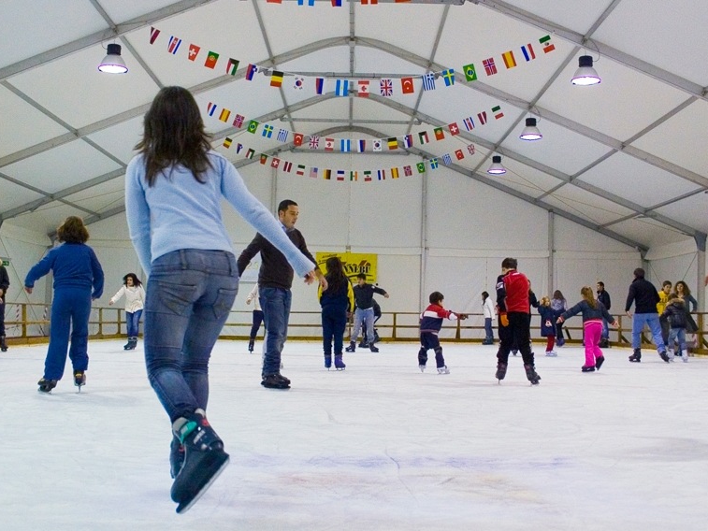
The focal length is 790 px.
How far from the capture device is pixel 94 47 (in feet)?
39.0

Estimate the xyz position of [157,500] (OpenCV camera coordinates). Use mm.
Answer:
(-597, 715, 2387)

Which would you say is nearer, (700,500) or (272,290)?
(700,500)

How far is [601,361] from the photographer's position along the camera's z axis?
30.4 feet

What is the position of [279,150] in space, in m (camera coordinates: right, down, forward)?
(-2.09, -3.20, 21.98)

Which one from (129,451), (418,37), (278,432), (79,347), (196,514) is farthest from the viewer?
(418,37)

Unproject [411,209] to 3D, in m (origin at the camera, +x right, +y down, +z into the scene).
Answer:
(1.61, -1.58, 22.31)

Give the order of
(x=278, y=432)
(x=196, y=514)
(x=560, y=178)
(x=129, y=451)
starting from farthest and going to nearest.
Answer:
(x=560, y=178) > (x=278, y=432) > (x=129, y=451) > (x=196, y=514)

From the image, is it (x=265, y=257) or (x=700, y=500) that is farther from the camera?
(x=265, y=257)

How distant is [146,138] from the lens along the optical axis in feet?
8.02

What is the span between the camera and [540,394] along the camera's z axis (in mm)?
6111

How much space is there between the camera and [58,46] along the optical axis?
37.8 ft

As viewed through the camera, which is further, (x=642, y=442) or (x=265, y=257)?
(x=265, y=257)

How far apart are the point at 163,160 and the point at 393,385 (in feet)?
15.3

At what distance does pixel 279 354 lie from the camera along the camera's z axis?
6222 millimetres

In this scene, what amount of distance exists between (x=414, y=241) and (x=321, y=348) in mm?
7832

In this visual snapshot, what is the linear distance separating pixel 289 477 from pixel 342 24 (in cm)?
1259

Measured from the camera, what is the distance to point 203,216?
93.6 inches

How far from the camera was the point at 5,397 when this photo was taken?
515 centimetres

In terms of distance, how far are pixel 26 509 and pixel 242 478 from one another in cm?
74

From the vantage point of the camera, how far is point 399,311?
2217cm

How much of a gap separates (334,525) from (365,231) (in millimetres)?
20252

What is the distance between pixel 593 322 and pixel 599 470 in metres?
6.60
